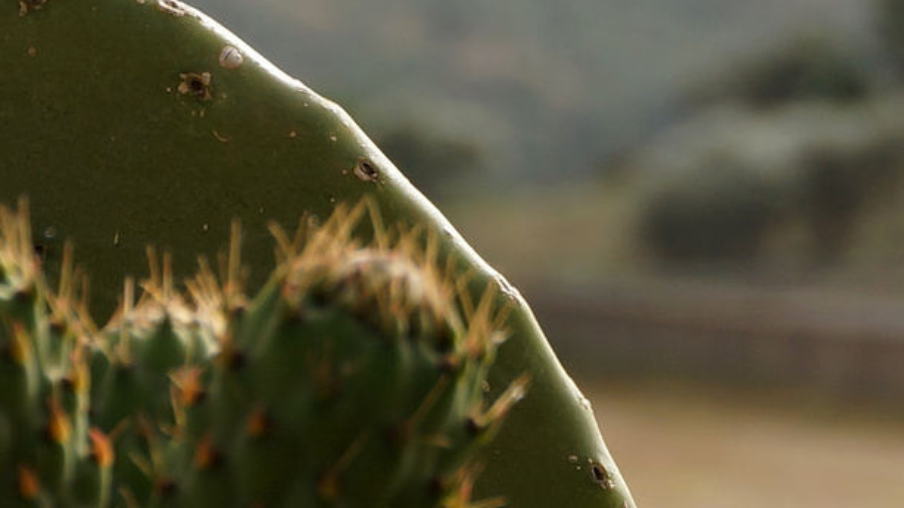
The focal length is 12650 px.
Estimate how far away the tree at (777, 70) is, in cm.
1758.6
